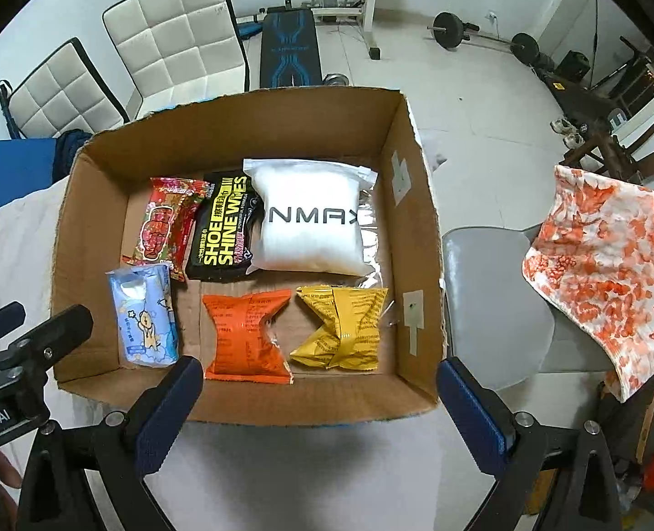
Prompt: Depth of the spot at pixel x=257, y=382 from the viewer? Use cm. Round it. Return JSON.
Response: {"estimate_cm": 24}

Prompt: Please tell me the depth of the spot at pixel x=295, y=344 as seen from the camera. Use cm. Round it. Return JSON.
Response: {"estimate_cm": 27}

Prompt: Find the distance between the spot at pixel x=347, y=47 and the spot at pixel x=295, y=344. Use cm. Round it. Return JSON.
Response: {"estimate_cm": 177}

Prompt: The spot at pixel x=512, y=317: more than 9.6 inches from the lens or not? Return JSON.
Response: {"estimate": true}

